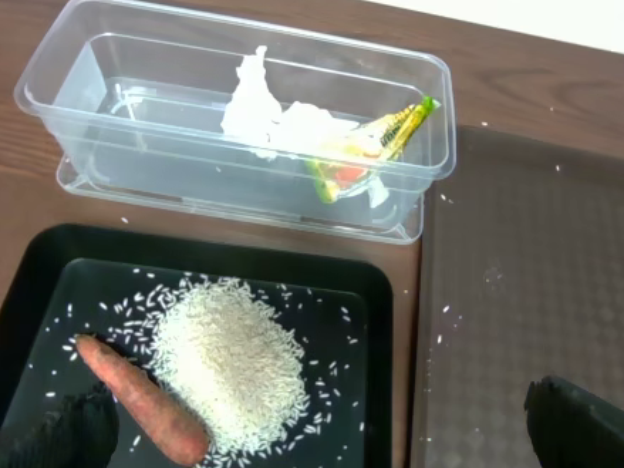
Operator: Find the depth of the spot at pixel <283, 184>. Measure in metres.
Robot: 0.373
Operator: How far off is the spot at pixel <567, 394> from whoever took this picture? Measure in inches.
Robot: 3.2
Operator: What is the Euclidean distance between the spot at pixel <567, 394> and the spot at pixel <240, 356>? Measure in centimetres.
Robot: 29.2
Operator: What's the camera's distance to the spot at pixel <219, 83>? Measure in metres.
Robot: 0.443
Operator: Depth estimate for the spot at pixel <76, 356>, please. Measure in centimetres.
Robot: 33.8
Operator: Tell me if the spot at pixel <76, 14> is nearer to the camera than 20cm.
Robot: no
